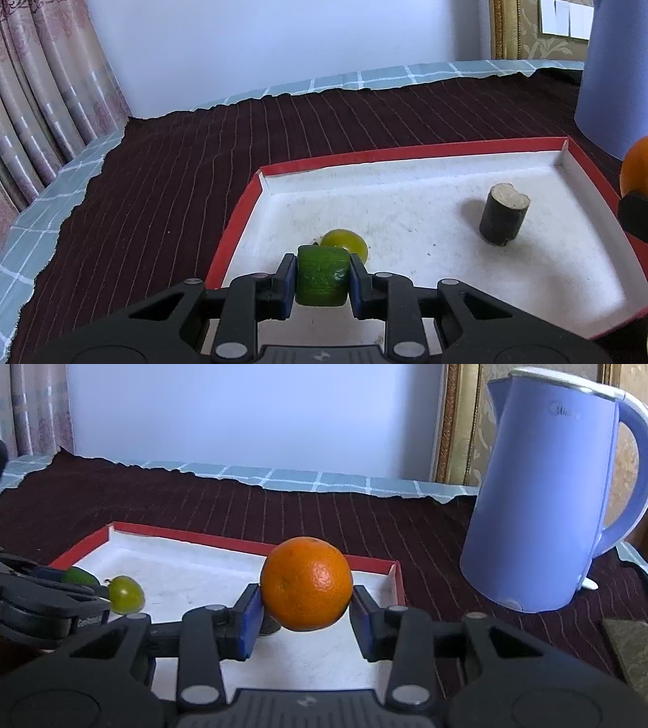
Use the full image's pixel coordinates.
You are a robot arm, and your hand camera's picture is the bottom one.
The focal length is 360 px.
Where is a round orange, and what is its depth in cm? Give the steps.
Location: (305, 580)
Edges: (299, 536), (313, 630)
Apparent size = √((313 − 299)² + (630 − 536)²) = 95 px
Actual size ≈ 3.6 cm
Distance = focal length × actual size ÷ apparent size = 360 × 3.6 ÷ 95 = 13.6 cm
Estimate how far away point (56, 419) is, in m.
1.05
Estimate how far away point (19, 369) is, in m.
0.83
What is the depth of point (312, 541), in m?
0.14
